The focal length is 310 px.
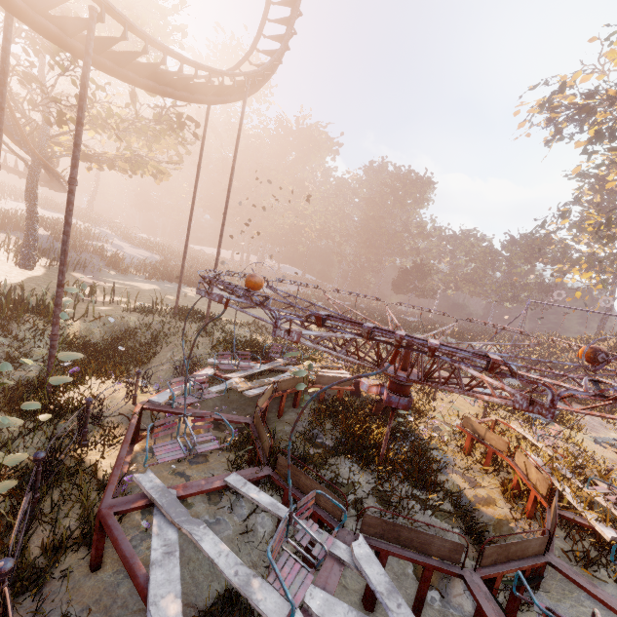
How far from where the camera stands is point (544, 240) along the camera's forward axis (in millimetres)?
48370

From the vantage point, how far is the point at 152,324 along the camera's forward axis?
14602 millimetres

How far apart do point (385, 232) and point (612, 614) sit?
187ft

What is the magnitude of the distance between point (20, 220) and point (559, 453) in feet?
123

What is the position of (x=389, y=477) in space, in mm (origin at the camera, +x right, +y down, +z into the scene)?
(1877, 3906, 7230)

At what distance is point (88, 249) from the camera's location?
1107 inches

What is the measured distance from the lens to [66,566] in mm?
4384

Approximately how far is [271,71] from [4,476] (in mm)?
17860

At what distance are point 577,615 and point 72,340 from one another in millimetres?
14770

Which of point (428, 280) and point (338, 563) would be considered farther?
point (428, 280)

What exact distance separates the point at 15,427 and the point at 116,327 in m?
7.44

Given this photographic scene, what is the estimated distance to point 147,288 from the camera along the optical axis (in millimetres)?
24062

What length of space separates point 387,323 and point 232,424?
2507 centimetres

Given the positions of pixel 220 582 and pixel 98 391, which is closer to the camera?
pixel 220 582

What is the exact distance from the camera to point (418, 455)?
8.75 metres

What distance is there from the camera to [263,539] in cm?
549

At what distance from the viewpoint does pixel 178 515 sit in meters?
4.22

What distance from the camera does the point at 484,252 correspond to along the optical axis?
5996cm

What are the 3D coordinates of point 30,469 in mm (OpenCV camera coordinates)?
(-5247, 3041, 5893)

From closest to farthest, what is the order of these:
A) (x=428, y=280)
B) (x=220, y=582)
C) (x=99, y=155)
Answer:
(x=220, y=582), (x=99, y=155), (x=428, y=280)

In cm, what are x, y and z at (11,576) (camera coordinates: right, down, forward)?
(-367, 331, 385)

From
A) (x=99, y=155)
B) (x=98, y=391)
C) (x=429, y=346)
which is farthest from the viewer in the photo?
(x=99, y=155)
